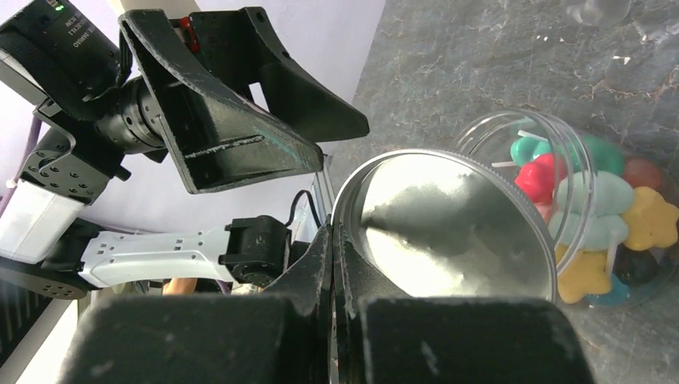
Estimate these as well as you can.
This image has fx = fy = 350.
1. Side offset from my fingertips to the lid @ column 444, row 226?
right by 4.3 cm
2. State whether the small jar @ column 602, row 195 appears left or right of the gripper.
right
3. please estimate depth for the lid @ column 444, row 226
13.3 cm
